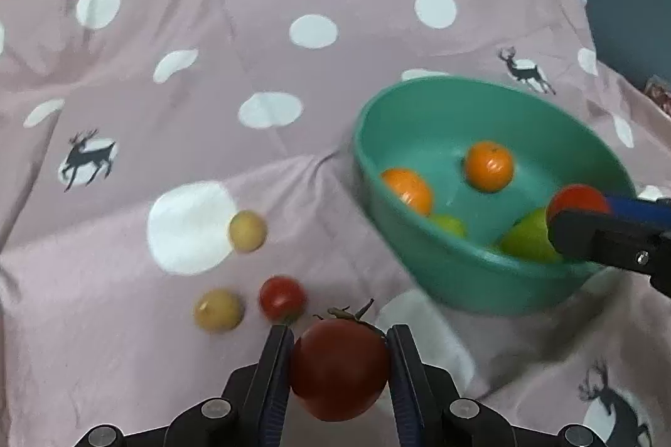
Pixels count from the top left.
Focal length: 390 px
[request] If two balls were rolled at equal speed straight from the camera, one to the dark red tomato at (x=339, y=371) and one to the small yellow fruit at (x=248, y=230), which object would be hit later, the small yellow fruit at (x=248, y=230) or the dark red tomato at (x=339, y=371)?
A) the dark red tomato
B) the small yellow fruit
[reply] B
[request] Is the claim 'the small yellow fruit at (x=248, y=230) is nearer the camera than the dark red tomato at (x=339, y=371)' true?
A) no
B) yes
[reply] A
